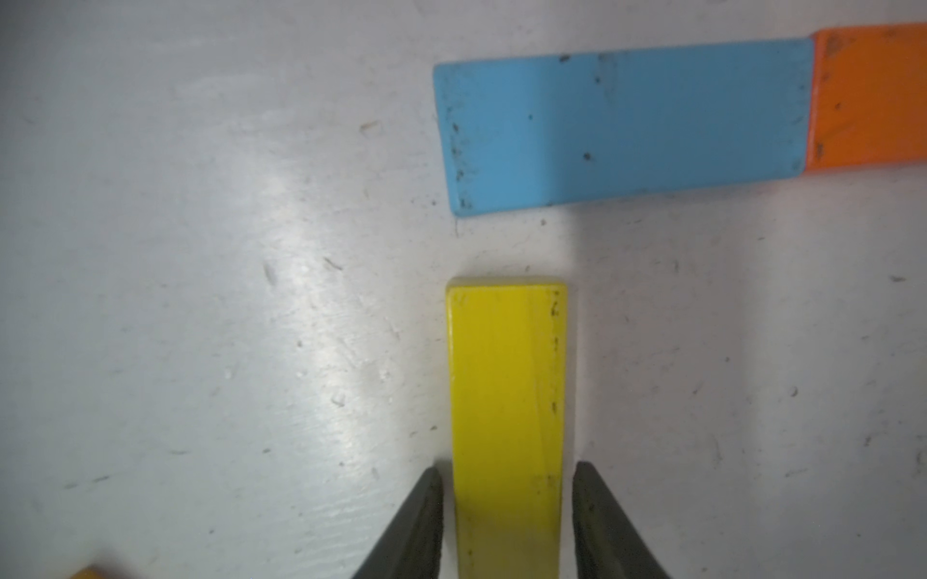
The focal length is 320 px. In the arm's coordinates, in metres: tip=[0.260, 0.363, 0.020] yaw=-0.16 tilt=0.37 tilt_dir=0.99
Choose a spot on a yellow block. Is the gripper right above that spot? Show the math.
Yellow block: pixel (509, 401)
Spot straight below the gripper: (498, 487)
Error right in the image ≈ -0.001 m
Error up in the image ≈ 0.029 m
Image right, in the arm's axes = (cos(yaw), sin(yaw)) = (cos(-0.16), sin(-0.16)) = (0.987, -0.159)
Image up, in the arm's axes = (-sin(yaw), cos(yaw)) = (0.159, 0.987)
Move = error right * image right + error up * image up = -0.001 * (0.987, -0.159) + 0.029 * (0.159, 0.987) = (0.004, 0.029) m
New position = tip + move = (0.260, 0.363) + (0.004, 0.029) = (0.264, 0.392) m
Distance to move = sqrt(0.004^2 + 0.029^2) = 0.029 m
Lined up (within 0.02 m)? 0.029 >= 0.02, so no
